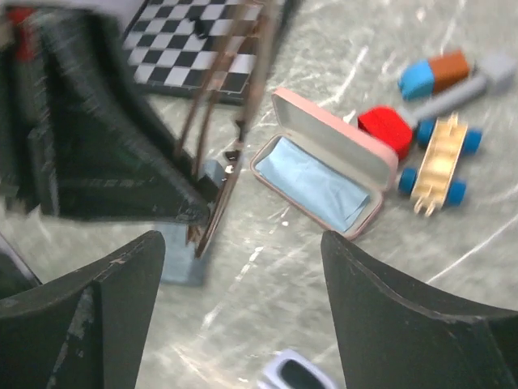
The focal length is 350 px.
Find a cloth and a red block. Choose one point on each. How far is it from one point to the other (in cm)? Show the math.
Cloth: pixel (333, 198), depth ≈ 40.6 cm
Red block: pixel (381, 121), depth ≈ 40.5 cm
Difference across the image ≈ 10.4 cm
Depth difference = 40.6 − 40.5 = 0.1 cm
Total distance = √(difference across the image² + depth difference²) = √(10.4² + 0.1²) = 10.4 cm
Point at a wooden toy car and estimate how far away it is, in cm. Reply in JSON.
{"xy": [429, 184], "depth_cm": 36.7}
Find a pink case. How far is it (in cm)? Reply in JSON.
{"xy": [353, 153], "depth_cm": 37.1}
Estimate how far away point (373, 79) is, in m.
0.471
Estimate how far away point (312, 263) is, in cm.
39.1
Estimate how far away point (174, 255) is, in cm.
40.8
